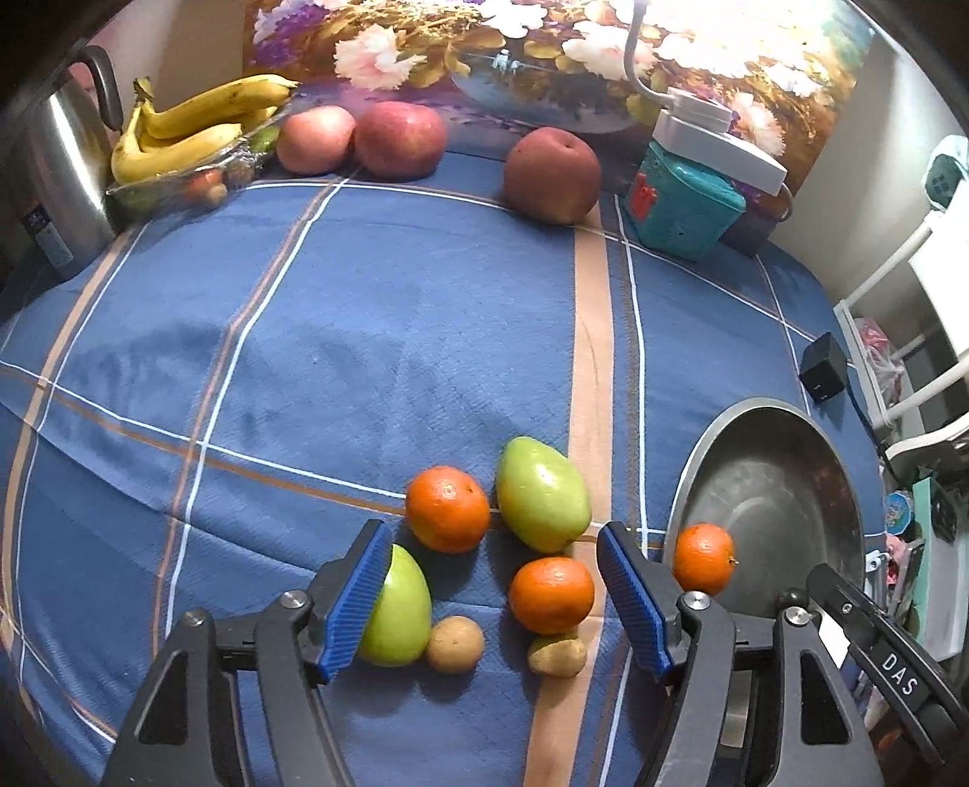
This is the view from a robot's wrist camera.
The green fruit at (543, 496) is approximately 5 cm in width.
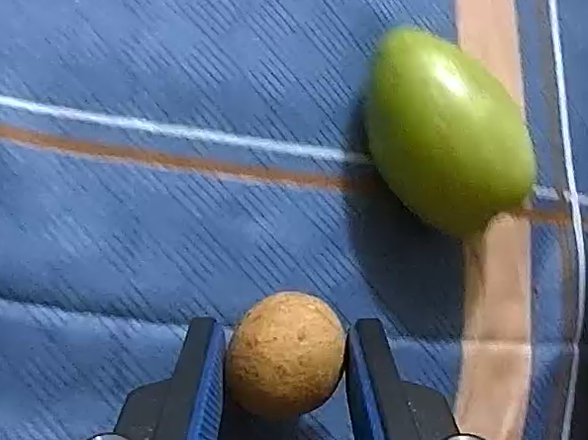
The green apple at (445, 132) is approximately 5 cm in width.
